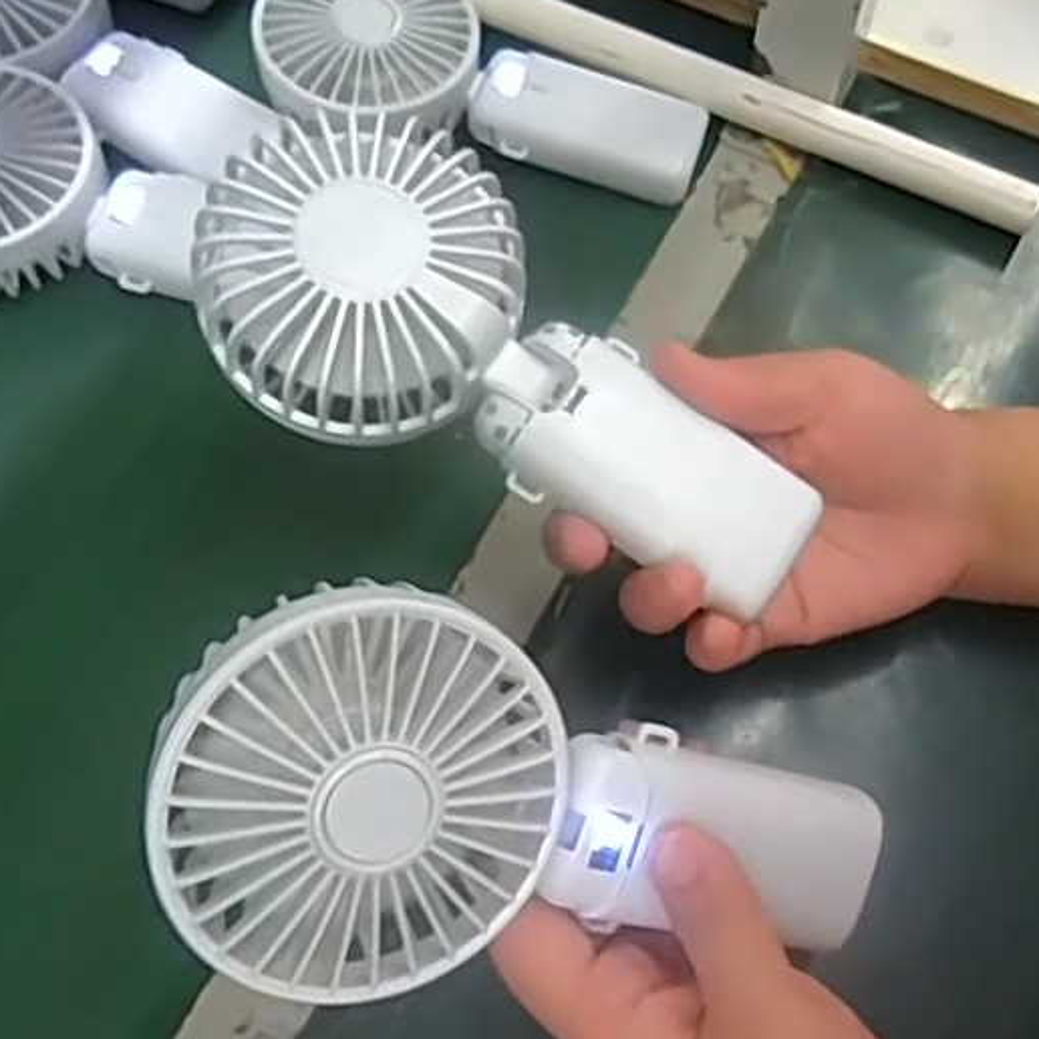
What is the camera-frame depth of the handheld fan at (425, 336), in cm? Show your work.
Edges: (195, 227), (817, 491)
True size parallel to the image plane: about 18.8 cm
Apparent size = sqrt((817 - 195)^2 + (491 - 227)^2) = 676 px
Focal length: about 1140 px
Distance from the camera = focal length * true size / apparent size = 1140 * 18.8 / 676 = 31.7 cm
